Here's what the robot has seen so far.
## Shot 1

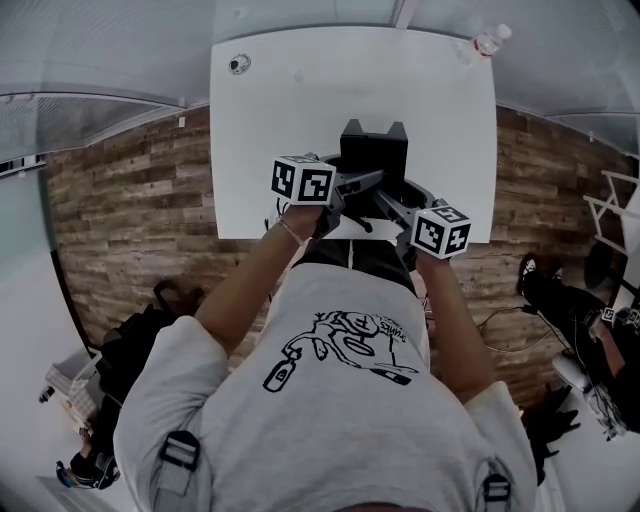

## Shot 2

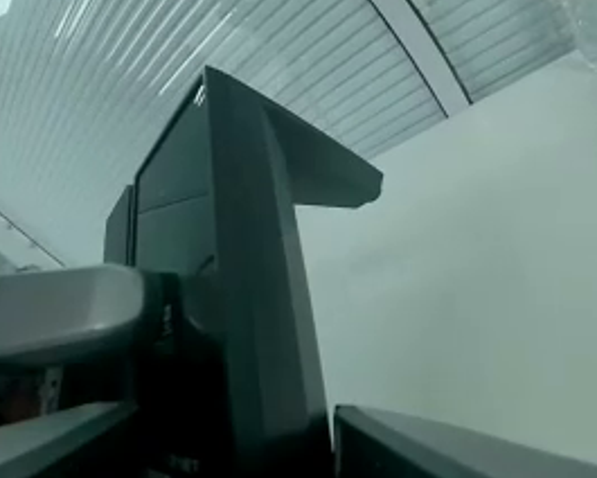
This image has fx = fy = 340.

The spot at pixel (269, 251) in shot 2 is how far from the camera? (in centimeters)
11.0
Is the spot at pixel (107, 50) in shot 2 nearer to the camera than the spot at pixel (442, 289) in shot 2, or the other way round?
spot at pixel (442, 289) in shot 2
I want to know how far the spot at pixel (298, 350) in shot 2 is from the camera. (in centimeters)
10.5
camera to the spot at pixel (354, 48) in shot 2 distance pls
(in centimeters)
44.8
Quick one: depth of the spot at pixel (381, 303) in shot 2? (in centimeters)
32.4
